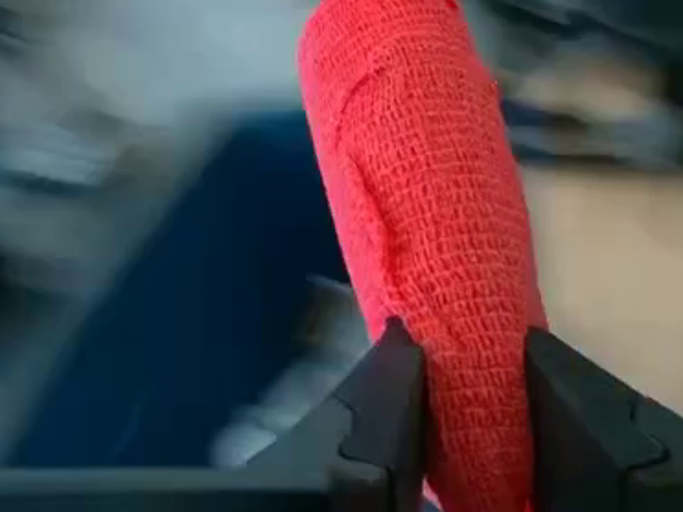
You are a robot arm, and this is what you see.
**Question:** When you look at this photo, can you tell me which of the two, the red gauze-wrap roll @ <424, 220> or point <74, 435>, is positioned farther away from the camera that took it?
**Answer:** Point <74, 435> is further away.

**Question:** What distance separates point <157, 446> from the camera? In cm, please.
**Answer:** Maybe 47.9 centimetres.

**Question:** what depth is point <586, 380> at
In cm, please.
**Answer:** Roughly 7.6 centimetres from the viewpoint.

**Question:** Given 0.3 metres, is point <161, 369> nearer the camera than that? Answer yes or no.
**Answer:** no

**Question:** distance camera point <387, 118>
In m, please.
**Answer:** Depth: 0.102 metres.

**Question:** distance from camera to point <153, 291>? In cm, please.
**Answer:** 48.4 centimetres.

